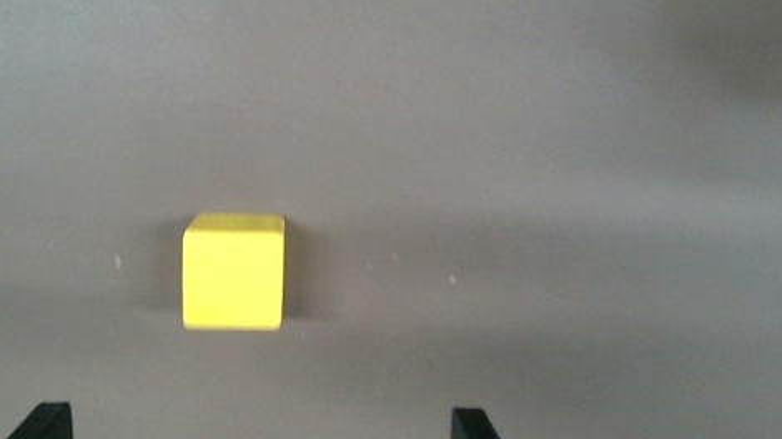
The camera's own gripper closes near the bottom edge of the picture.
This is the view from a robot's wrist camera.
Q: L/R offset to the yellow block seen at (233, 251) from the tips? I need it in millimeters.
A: 25 mm left
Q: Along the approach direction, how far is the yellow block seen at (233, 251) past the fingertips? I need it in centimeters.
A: ~15.5 cm
